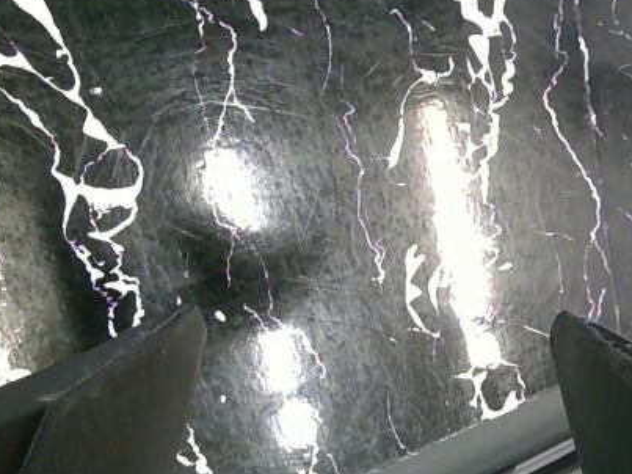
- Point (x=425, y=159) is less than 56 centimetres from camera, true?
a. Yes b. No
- a. Yes
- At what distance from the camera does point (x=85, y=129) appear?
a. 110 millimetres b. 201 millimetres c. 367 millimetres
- b. 201 millimetres
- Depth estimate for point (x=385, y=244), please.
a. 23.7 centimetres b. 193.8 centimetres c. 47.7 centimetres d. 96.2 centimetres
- a. 23.7 centimetres
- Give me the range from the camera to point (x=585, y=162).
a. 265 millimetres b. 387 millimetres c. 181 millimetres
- a. 265 millimetres
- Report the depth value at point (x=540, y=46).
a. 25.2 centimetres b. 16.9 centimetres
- a. 25.2 centimetres
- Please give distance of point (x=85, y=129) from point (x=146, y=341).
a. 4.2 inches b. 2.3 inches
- a. 4.2 inches
